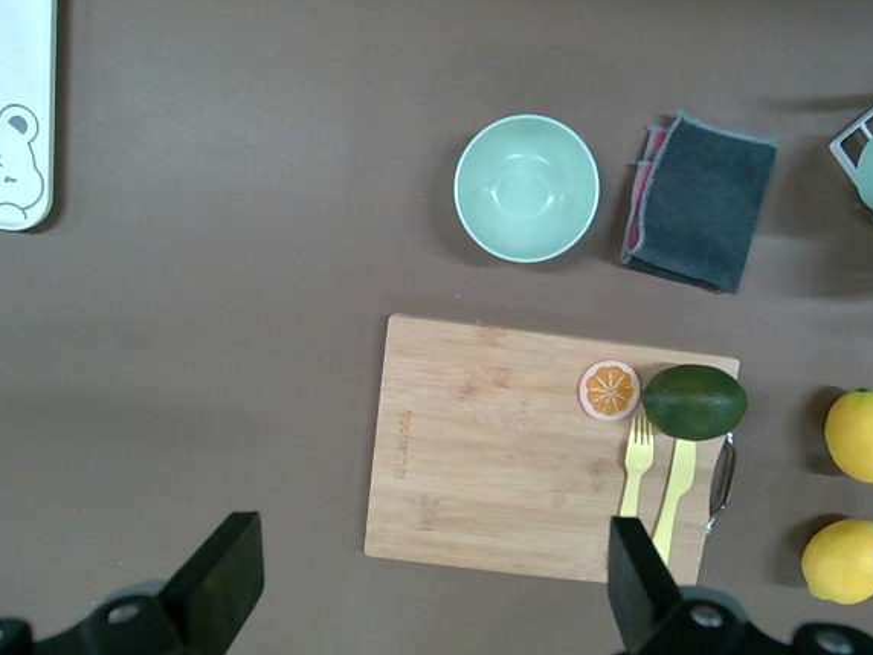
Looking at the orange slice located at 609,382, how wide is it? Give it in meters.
0.05 m wide.
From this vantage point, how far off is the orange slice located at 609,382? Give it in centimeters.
Around 54 cm.
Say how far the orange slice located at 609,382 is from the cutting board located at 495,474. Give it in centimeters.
14 cm
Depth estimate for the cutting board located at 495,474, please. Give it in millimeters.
Roughly 559 mm from the viewpoint.
